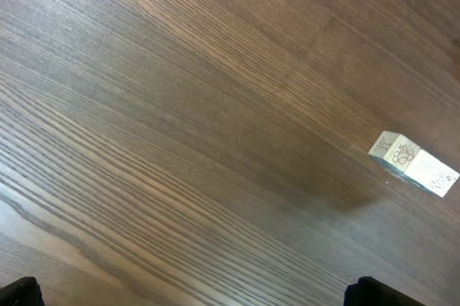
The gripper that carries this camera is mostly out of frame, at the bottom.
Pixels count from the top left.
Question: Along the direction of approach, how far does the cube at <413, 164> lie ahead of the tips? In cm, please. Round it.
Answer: That'd be 24 cm.

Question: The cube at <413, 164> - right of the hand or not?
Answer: yes

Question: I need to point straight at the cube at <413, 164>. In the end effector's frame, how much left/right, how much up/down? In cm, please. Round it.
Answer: Move 22 cm right and 6 cm down.

